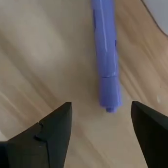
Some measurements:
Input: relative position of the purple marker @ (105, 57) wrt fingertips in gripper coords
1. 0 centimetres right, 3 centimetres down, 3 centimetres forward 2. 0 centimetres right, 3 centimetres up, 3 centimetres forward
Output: 2.
